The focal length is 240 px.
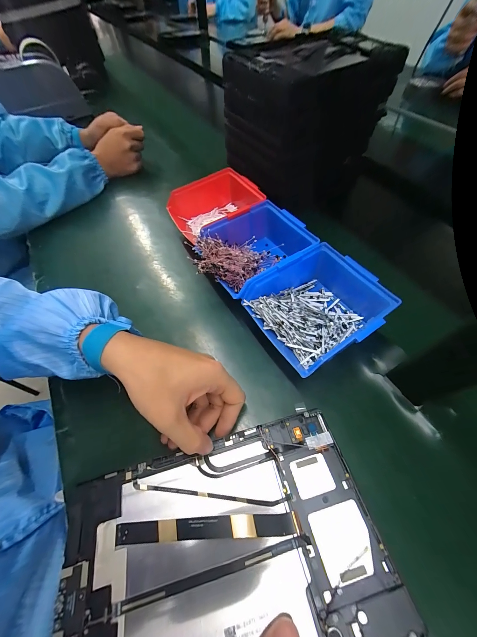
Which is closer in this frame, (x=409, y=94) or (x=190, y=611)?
(x=190, y=611)

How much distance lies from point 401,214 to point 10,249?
91.6 centimetres

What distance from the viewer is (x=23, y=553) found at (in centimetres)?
22.2

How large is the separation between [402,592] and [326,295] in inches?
11.07

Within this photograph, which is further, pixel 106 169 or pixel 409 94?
pixel 409 94

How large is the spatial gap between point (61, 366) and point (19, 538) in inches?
6.43

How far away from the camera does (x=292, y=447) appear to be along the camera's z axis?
0.733 ft

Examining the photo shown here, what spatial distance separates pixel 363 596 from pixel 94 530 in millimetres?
208

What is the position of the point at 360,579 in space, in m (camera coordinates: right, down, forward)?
(0.087, 0.185, 0.170)

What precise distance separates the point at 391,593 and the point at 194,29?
2.207 meters

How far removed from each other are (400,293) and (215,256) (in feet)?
1.658

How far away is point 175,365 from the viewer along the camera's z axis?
0.209 meters

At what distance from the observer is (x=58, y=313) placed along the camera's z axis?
0.721 ft

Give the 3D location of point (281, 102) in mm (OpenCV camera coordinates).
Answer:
(60, -302, 335)

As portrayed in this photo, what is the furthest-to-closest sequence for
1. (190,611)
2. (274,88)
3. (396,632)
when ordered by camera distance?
(274,88)
(190,611)
(396,632)

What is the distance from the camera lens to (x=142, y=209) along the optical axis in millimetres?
487

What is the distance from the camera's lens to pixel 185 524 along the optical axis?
0.637 feet

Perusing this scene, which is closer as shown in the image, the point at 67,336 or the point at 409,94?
the point at 67,336

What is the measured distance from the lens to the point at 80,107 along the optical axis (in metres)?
0.711

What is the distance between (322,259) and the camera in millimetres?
320

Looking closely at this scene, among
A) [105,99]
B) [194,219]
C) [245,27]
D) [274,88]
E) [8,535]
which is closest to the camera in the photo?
[8,535]

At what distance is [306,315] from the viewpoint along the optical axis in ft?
1.009

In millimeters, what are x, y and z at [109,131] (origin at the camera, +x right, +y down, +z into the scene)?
(-271, -391, 501)
